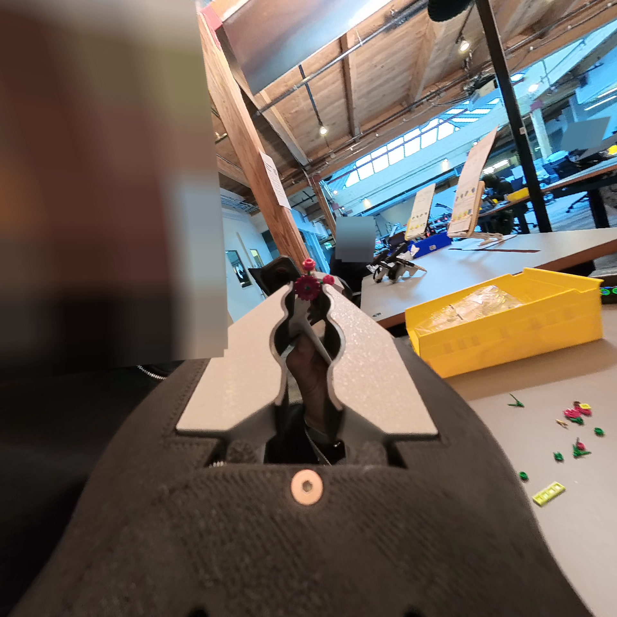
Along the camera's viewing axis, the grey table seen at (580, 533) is 22.1 cm out.
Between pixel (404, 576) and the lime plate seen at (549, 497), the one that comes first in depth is pixel (404, 576).
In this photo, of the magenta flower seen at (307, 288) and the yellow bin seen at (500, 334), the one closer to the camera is the magenta flower.
